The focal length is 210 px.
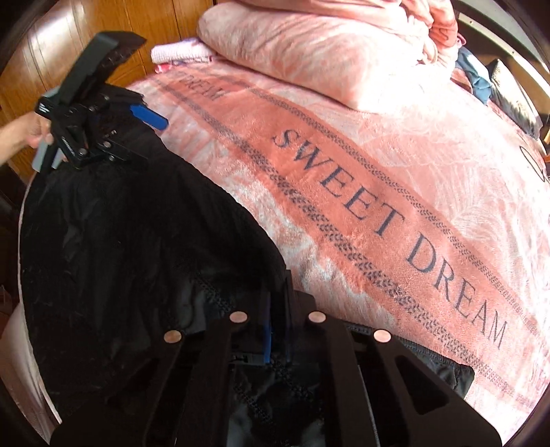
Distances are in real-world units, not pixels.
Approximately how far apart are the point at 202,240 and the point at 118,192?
15.3 cm

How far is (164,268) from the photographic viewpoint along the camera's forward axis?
0.162 m

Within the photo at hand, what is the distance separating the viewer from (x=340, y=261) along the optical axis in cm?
17.8

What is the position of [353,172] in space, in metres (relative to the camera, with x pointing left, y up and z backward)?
(-0.089, 0.063, -0.229)

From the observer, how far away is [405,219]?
0.196 metres

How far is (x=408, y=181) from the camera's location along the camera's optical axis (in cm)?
22.3

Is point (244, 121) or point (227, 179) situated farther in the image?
point (244, 121)

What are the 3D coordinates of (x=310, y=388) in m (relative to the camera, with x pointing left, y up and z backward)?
(-0.022, -0.108, -0.108)

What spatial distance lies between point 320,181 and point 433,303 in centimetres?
17.5

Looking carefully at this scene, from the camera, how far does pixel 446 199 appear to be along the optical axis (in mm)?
208

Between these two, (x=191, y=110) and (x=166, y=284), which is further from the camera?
(x=191, y=110)

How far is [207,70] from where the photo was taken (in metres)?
0.423

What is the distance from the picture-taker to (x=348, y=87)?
0.872 feet

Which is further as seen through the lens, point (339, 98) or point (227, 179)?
point (339, 98)

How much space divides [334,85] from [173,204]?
295 mm

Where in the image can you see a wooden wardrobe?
(102, 20)

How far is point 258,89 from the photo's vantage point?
1.097 feet

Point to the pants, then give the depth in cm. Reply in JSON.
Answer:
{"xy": [120, 240], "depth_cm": 17.6}

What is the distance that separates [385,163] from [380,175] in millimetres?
25
